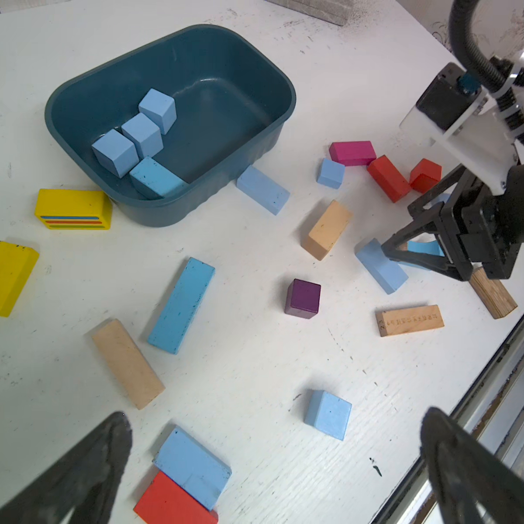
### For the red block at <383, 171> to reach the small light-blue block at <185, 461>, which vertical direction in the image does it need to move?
Down.

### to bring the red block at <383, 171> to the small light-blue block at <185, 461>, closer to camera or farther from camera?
Closer.

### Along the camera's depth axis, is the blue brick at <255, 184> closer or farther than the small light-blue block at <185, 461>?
Farther.

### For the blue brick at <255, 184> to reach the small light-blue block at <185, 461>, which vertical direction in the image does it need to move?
Down.

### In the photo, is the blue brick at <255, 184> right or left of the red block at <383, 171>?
Left.

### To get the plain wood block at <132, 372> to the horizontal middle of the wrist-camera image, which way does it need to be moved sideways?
Right.

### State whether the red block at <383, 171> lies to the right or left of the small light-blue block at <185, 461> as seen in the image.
Right.

